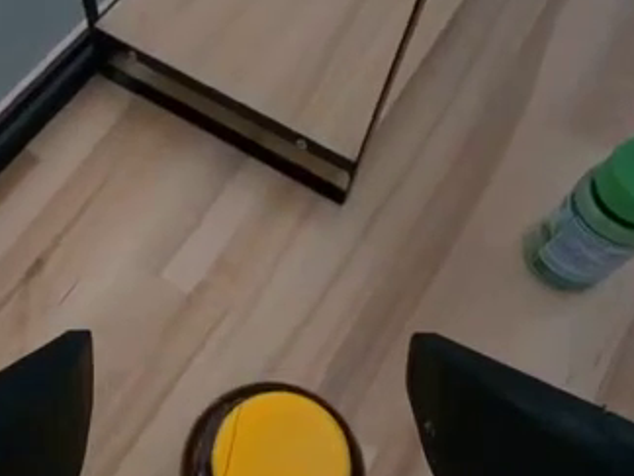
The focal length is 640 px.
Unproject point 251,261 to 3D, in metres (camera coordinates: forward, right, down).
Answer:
(0.394, -0.042, 0.015)

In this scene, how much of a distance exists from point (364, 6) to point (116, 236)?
227 millimetres

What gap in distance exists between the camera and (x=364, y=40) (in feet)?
1.408

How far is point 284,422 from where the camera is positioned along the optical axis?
0.717 ft

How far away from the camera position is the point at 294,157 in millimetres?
407

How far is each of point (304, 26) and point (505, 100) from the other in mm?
157

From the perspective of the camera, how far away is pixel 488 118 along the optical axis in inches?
18.61

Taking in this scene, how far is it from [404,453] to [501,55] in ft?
1.000

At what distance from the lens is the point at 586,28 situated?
52.7 centimetres

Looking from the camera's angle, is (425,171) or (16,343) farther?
(425,171)

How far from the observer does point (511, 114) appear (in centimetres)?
47.7

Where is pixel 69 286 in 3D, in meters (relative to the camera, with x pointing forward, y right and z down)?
(0.367, -0.150, 0.030)

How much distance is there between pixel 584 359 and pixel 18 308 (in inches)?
13.18

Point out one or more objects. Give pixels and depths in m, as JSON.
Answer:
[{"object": "shelf", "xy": [259, 34], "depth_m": 0.420}, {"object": "amber bottle", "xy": [272, 475], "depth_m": 0.210}]

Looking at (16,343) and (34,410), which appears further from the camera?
(16,343)

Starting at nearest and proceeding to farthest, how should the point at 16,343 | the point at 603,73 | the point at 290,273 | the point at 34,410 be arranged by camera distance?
the point at 34,410, the point at 16,343, the point at 290,273, the point at 603,73

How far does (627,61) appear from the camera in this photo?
0.515 meters

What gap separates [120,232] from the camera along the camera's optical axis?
15.34 inches
